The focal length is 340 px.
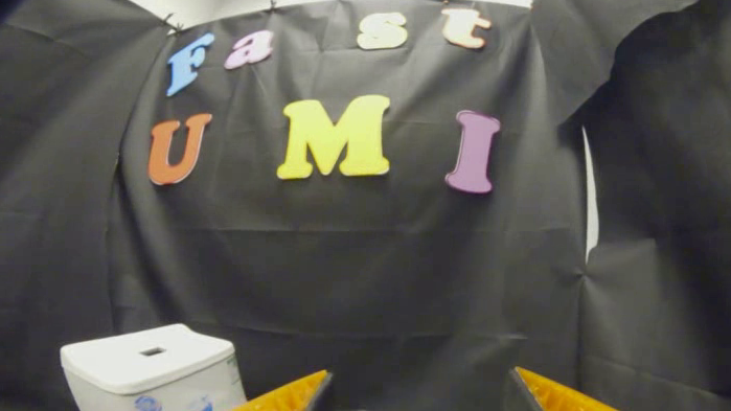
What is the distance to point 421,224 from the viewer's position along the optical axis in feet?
3.418

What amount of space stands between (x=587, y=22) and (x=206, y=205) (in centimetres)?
144.7

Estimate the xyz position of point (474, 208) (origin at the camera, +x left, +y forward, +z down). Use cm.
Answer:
(-33.8, 101.8, 0.7)

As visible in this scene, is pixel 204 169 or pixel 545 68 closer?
pixel 545 68

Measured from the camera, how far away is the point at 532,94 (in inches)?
39.10

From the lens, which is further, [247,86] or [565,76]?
[247,86]

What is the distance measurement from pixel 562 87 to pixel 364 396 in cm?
133.8

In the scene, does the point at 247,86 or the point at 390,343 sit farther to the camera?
the point at 247,86

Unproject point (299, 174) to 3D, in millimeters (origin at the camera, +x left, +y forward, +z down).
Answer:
(228, 1141, -126)

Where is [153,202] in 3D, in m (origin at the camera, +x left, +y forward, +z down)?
(0.942, 1.261, -0.049)

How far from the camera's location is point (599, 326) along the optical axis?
64.5cm

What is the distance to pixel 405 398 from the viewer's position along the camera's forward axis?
0.946 meters

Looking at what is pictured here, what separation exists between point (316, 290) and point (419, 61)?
0.995 meters

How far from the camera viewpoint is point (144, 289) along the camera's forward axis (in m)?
1.216

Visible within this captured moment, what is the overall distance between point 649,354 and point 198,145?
5.406ft

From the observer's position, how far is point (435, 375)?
37.08 inches

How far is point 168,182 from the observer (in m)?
1.253

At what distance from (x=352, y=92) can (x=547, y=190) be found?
763 millimetres

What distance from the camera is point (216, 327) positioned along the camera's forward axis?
1139 millimetres

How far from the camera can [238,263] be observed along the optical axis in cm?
116.0

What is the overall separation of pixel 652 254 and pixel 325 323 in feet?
3.222
